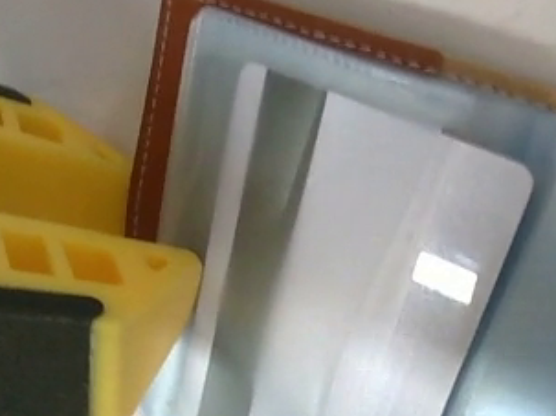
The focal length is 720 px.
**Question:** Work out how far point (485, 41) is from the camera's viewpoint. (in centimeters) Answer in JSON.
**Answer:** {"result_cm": 11.8}

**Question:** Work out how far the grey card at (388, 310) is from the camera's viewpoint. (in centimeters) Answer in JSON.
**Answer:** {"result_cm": 12.4}

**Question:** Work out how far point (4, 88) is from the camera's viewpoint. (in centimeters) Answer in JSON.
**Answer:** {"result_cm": 16.3}

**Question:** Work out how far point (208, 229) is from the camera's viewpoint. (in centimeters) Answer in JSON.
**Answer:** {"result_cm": 14.5}

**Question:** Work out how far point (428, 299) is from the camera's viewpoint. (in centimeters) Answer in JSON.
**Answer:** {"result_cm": 12.0}

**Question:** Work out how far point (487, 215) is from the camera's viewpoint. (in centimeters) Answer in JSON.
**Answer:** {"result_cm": 11.3}

